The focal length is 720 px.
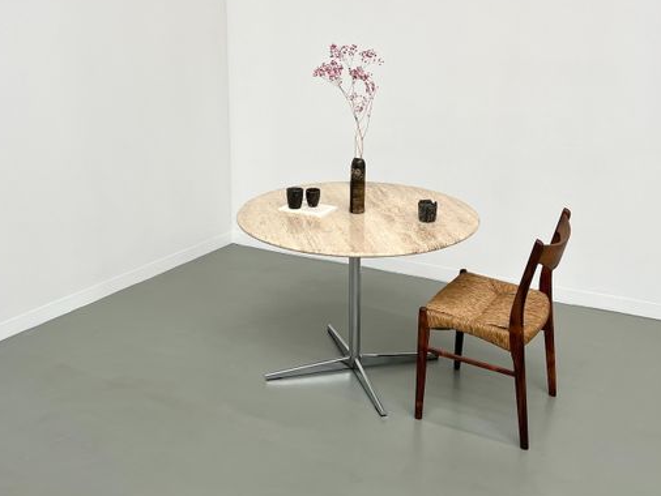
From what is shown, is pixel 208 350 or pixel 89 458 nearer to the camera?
pixel 89 458

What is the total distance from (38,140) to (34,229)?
460 mm

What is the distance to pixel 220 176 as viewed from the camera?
502cm

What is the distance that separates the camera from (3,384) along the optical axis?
3196mm

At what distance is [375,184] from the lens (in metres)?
3.67

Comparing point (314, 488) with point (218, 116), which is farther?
point (218, 116)

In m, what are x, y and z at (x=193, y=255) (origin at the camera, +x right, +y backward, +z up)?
(-0.92, -4.86, -0.05)

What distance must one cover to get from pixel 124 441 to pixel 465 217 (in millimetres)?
1641

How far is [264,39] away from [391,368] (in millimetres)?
2469

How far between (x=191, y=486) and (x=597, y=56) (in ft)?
9.53

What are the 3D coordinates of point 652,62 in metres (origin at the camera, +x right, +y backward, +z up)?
(1.65, -3.65, 0.96)

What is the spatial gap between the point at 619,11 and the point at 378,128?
4.99ft

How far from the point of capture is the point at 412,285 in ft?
14.4

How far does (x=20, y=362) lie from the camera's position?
3.40 metres

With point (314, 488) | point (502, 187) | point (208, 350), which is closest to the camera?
point (314, 488)

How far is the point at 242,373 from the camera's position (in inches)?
130

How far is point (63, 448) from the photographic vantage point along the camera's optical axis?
2740 millimetres

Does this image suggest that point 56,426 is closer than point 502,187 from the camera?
Yes

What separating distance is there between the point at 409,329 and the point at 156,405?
1372 millimetres

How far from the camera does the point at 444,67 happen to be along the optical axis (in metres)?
4.17

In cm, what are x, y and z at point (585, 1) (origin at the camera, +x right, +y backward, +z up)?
(134, -372, 129)

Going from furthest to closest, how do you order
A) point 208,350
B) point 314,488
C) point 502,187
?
point 502,187, point 208,350, point 314,488

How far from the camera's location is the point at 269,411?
9.81 feet
